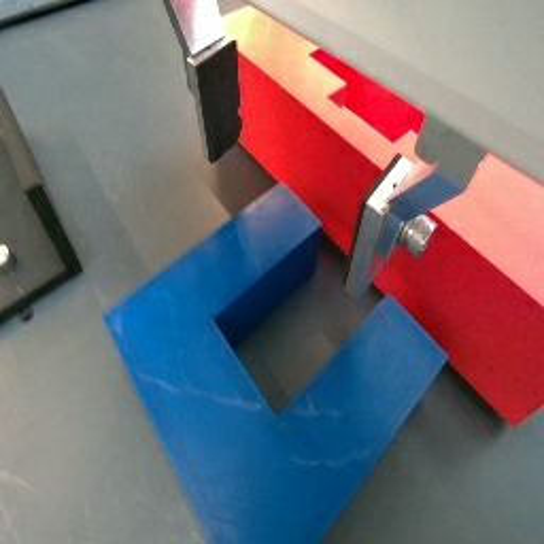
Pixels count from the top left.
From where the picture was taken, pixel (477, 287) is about 0.13 m away.
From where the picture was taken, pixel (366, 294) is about 0.18 m away.
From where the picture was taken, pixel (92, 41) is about 0.31 m away.
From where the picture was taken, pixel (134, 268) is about 0.19 m away.
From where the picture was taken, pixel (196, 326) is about 0.13 m away.
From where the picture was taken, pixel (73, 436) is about 0.14 m away.
